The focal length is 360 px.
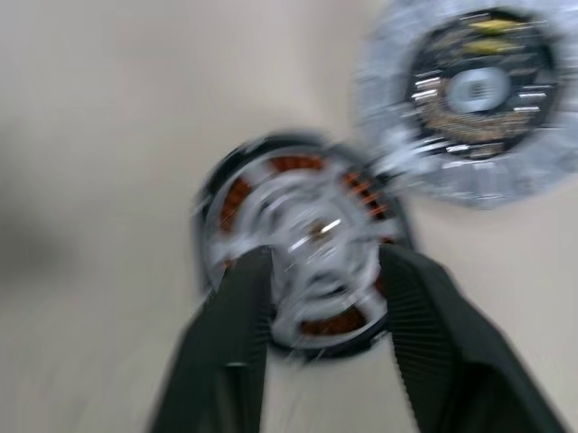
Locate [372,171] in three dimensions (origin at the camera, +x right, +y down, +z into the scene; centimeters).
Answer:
(3.8, -2.0, 15.5)

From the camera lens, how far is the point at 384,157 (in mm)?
152

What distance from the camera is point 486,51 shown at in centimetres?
13.2

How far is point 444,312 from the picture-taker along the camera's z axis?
0.065m

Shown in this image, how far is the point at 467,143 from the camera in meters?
0.145

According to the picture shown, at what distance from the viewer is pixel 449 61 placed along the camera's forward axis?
138 mm

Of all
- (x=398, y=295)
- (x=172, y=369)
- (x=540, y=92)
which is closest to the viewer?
(x=172, y=369)

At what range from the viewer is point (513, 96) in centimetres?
13.5

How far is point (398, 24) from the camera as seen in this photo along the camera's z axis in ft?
0.449

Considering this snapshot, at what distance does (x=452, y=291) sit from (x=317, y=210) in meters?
0.080

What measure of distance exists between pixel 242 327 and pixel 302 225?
0.264ft

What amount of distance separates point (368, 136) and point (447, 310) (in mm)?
101

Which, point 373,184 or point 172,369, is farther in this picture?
point 373,184

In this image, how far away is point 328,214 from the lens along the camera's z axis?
14.5 centimetres

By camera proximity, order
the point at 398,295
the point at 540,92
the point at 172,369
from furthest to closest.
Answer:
the point at 540,92 > the point at 398,295 > the point at 172,369

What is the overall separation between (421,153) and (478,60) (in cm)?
4.0

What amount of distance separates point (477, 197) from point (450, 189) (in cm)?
1.2

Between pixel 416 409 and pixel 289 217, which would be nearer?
pixel 416 409

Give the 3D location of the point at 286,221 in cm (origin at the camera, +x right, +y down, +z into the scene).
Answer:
(0.1, 0.2, 14.0)

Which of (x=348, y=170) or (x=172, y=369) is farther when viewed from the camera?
(x=348, y=170)

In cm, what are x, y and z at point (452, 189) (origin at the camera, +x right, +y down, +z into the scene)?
(7.1, -1.2, 15.0)

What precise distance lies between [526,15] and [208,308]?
0.142 meters

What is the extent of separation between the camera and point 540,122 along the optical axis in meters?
0.134
